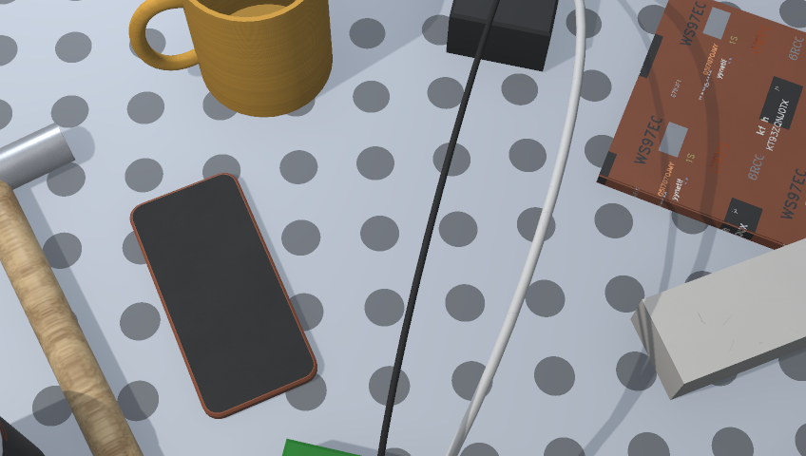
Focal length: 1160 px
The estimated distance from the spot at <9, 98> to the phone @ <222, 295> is 20.7 cm.
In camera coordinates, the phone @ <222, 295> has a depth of 70.5 cm.
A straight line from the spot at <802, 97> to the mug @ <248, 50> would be 36.3 cm long.
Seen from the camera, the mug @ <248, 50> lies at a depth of 69.0 cm.
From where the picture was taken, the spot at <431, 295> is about 71.6 cm away.
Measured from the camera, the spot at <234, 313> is 70.0 cm away.
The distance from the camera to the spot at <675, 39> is 78.1 cm.
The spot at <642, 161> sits 74.3 cm from the camera.
